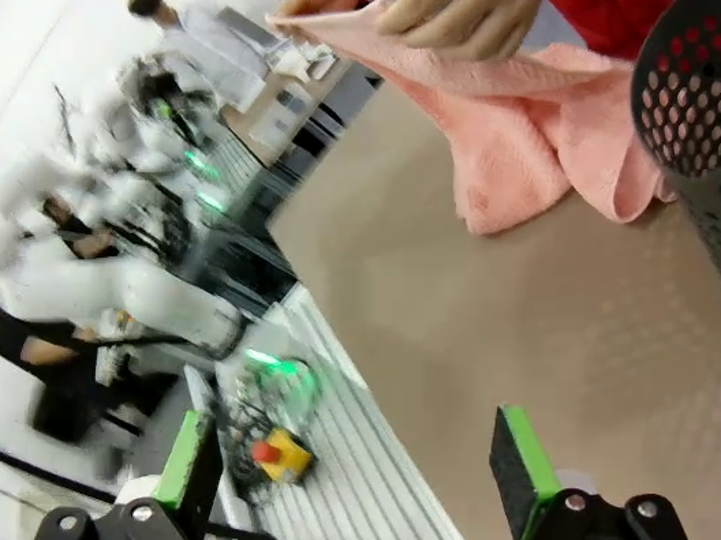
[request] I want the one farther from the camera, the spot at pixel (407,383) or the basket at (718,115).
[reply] the spot at pixel (407,383)
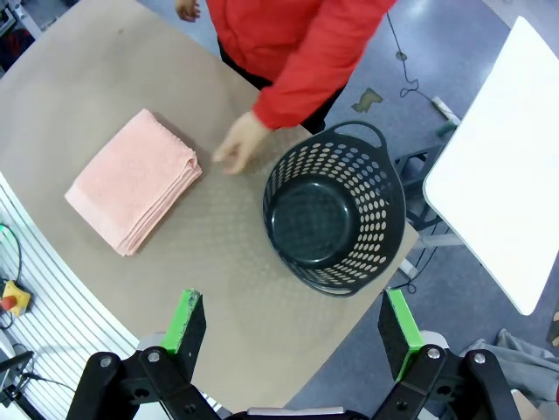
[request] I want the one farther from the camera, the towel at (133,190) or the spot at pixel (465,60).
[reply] the spot at pixel (465,60)
